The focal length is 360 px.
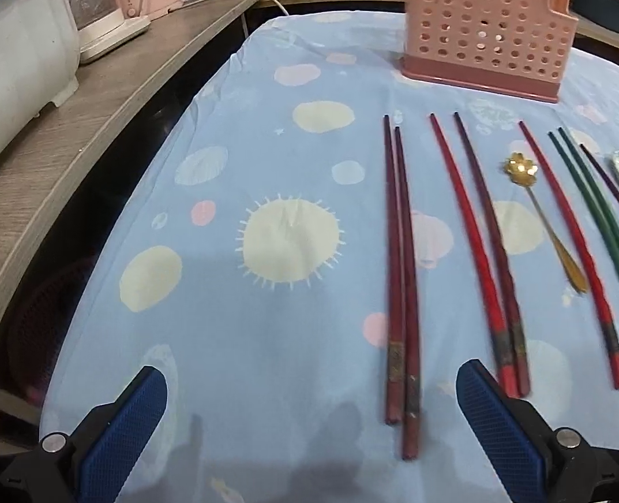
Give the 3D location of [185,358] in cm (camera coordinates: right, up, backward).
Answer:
(-6.7, -5.7, -17.7)

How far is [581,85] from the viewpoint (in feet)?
1.084

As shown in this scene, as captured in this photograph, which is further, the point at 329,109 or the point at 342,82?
the point at 342,82

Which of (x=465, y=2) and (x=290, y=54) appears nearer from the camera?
(x=465, y=2)

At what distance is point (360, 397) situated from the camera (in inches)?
6.18

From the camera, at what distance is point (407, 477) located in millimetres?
131

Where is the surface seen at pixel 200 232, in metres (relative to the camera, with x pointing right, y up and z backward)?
(-0.072, 0.013, -0.228)

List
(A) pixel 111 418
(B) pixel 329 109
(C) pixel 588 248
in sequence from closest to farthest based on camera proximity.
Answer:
(A) pixel 111 418
(C) pixel 588 248
(B) pixel 329 109

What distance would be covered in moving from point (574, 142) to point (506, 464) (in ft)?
1.027

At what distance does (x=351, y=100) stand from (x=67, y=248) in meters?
0.510

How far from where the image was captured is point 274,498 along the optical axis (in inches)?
5.13

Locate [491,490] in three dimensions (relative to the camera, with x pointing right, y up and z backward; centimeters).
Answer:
(8.4, -10.9, -12.0)

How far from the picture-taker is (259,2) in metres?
0.586

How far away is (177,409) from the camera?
159 millimetres

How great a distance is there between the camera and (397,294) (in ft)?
0.610

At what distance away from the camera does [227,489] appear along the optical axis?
133 millimetres

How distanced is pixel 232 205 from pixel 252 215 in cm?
1.9

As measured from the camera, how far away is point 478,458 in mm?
131

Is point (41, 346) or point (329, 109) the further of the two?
point (41, 346)

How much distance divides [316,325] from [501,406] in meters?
0.113

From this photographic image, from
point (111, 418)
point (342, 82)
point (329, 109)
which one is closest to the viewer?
point (111, 418)

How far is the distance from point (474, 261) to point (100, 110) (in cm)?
34.3

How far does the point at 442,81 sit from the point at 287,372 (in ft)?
1.037
